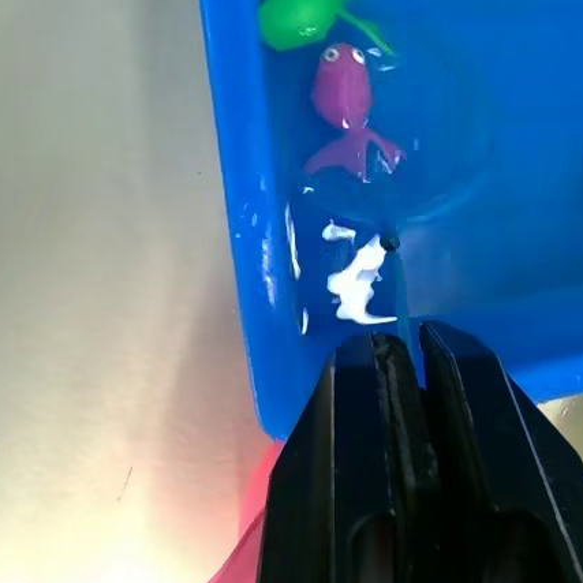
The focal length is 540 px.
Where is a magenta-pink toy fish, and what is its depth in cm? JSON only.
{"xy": [343, 92], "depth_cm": 15.4}
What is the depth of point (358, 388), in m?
0.070
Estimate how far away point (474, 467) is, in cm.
5.9
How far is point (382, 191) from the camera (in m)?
0.169
